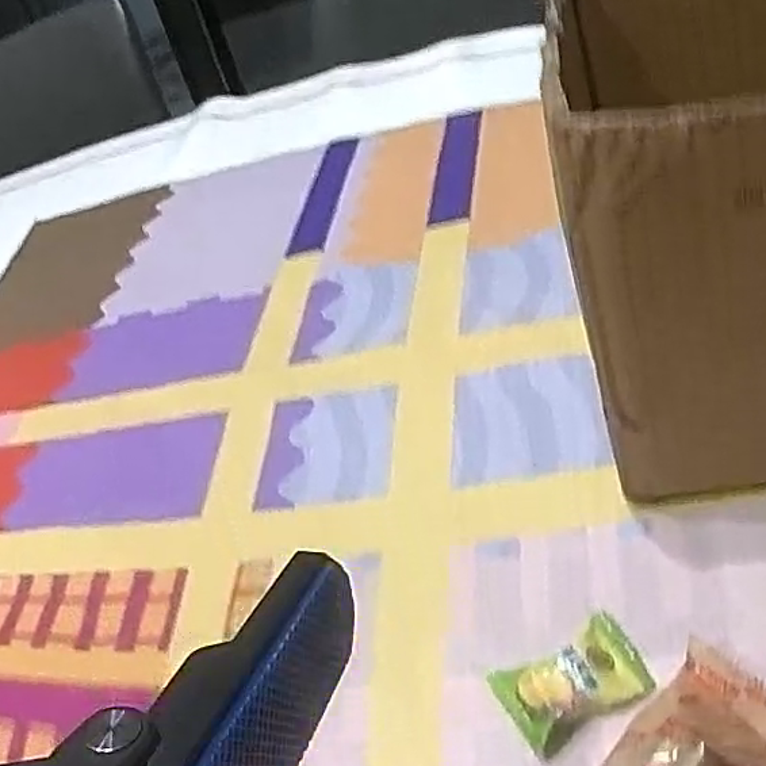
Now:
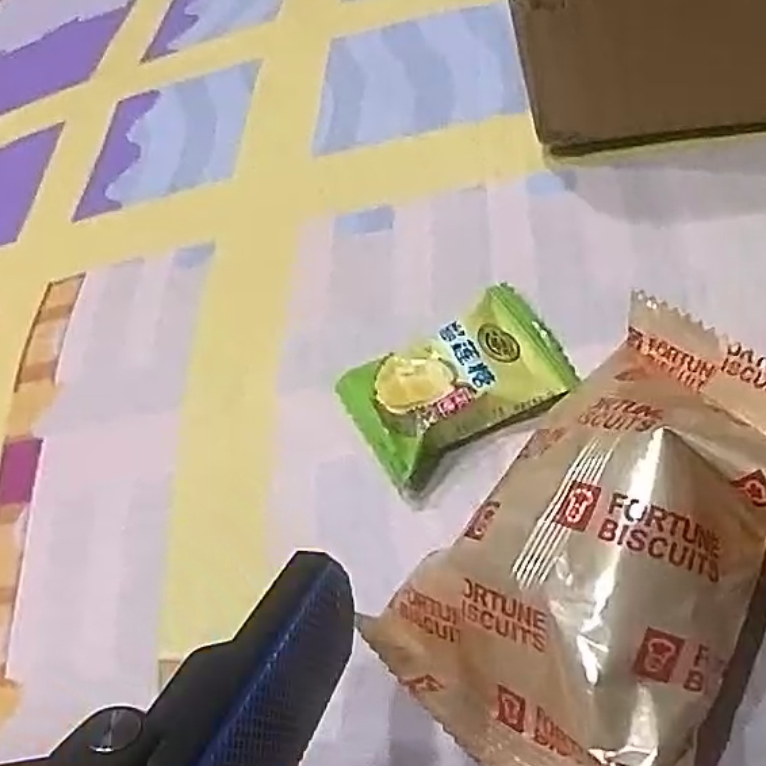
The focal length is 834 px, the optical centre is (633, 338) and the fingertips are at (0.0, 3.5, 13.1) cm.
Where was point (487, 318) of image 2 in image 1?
[592, 641]
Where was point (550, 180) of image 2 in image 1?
[633, 526]
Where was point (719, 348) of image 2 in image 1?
[743, 679]
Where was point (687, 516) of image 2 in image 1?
out of view
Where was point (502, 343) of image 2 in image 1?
[603, 658]
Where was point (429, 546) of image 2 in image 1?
out of view
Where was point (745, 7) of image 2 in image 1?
out of view
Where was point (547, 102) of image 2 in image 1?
[632, 477]
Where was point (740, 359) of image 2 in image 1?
[756, 686]
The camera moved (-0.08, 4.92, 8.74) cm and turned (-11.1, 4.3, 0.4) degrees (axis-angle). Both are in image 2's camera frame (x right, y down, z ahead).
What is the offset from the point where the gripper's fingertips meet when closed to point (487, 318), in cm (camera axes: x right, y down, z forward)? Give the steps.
Match in image 1: (592, 641)
Lens distortion: too large to triangulate
Estimated depth ≈ 17.2 cm
Right of the camera = (x − centre x) × depth / focal length = (487 − 633) × 17.2 / 834 = -3.0 cm
Down from the camera = (y − centre y) × depth / focal length = (318 − 338) × 17.2 / 834 = -0.4 cm
From the fingertips = (right, down, depth) − fingertips = (-3.0, -0.4, 17.2) − (0.0, 3.5, 13.1) = (-3.0, -3.9, 4.1) cm
If I closed now, would that point be between the fingertips? no
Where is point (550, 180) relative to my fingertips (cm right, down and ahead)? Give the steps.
Match in image 1: (633, 526)
Lens distortion: small
Corrected for the turn = (633, 526) rotated by (11.1, -4.3, -0.4) degrees = (572, 362)
Shift in y = 362 − 180 = 182 px
Pixels from centre = 362 − 338 = 24 px
Depth = (focal length × move down − pixels from centre × move ahead) / shift = (834 × 4.92 − 24 × 8.74) / 182 = (4103.28 − 209.76) / 182 = 3893.52 / 182 = 21.4 cm
Right of the camera = (x − centre x) × depth / focal length = (550 − 633) × 21.4 / 834 = -2.1 cm
Down from the camera = (y − centre y) × depth / focal length = (180 − 338) × 21.4 / 834 = -4.1 cm
From the fingertips = (right, down, depth) − fingertips = (-2.1, -4.1, 21.4) − (0.0, 3.5, 13.1) = (-2.1, -7.6, 8.3) cm
If I closed now, would that point be between the fingertips? no
